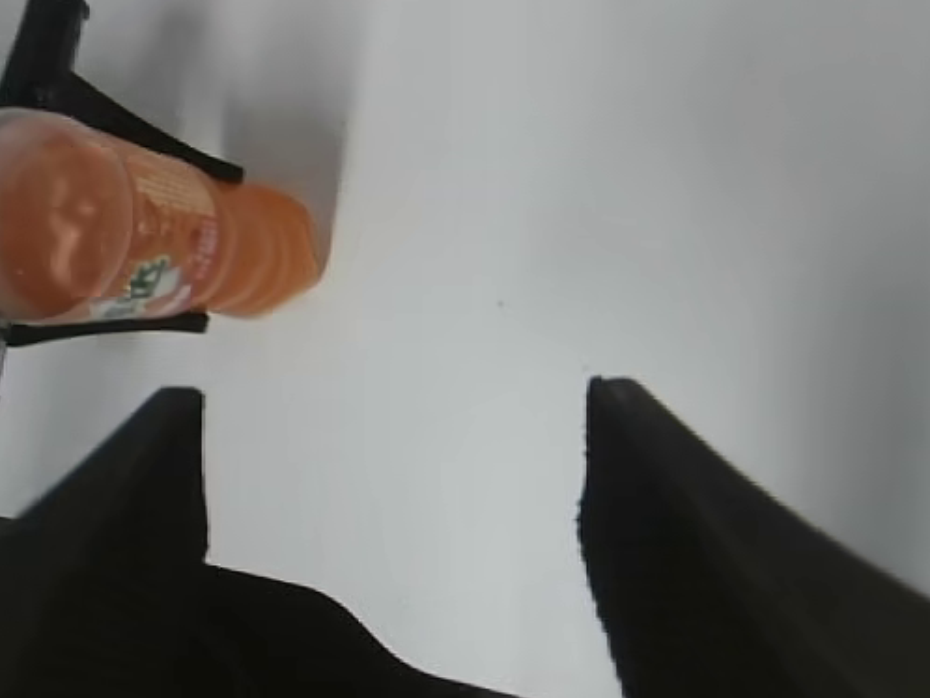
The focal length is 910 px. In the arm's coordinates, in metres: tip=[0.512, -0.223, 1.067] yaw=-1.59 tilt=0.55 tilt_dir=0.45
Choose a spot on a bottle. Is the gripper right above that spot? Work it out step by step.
Bottle: at (120, 241)
Where the gripper would land: (557, 354)
Gap right in the picture: about -0.110 m
Gap up in the picture: about 0.040 m
Picture right, in the arm's axes = (cos(yaw), sin(yaw)) = (cos(-1.59), sin(-1.59)) = (-0.019, -1.000)
Picture up, in the arm's axes = (-sin(yaw), cos(yaw)) = (1.000, -0.019)
Move = gap right * picture right + gap up * picture up = -0.110 * (-0.019, -1.000) + 0.040 * (1.000, -0.019) = (0.042, 0.109) m
New position = tip + move = (0.512, -0.223) + (0.042, 0.109) = (0.554, -0.114) m
Length of the move = sqrt(0.042^2 + 0.109^2) = 0.117 m
Lined up (within 0.02 m)? 0.117 >= 0.02, so no
